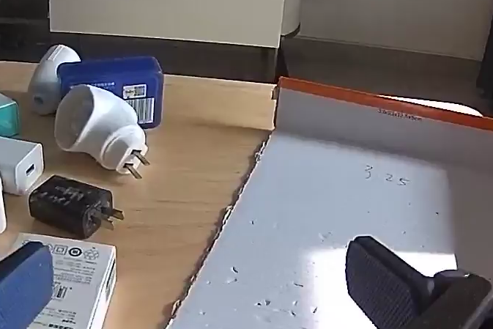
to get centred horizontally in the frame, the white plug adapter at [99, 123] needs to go right.
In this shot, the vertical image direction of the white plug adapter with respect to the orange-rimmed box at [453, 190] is up.
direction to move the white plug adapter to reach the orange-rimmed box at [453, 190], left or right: right
